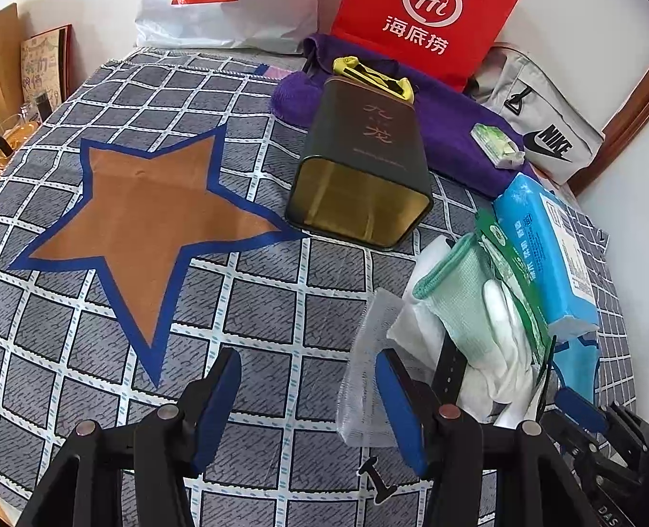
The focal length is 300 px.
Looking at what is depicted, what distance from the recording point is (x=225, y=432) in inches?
4.69

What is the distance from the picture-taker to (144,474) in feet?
0.143

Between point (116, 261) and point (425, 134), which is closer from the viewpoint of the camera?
point (116, 261)

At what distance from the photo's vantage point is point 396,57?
0.347m

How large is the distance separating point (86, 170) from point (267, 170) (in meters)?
0.142

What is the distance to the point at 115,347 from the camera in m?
0.119

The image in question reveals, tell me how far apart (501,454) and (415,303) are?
12.1 centimetres

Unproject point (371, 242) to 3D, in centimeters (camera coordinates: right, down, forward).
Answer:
(3.2, -1.4, 19.9)

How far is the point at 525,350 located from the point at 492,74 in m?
0.455

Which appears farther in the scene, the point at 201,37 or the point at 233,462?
the point at 201,37

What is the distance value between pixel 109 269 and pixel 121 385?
0.067 m

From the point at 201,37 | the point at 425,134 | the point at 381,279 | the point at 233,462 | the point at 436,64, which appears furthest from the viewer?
the point at 436,64

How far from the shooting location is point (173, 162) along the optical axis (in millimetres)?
185

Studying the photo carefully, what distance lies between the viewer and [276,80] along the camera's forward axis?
28.0 centimetres

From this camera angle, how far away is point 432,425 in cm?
6.9

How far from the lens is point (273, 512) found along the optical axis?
104mm

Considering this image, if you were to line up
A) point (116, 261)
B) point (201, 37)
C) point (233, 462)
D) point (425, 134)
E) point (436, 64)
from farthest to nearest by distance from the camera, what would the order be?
point (436, 64)
point (201, 37)
point (425, 134)
point (116, 261)
point (233, 462)

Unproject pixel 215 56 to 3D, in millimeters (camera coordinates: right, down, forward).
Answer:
(-127, -255, 276)

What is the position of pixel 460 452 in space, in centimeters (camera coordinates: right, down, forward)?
(3.5, 4.6, 5.6)

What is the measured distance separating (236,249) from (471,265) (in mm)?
145

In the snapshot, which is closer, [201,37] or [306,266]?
[306,266]

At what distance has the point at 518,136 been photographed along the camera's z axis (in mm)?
364

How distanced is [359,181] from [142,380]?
15.3 centimetres
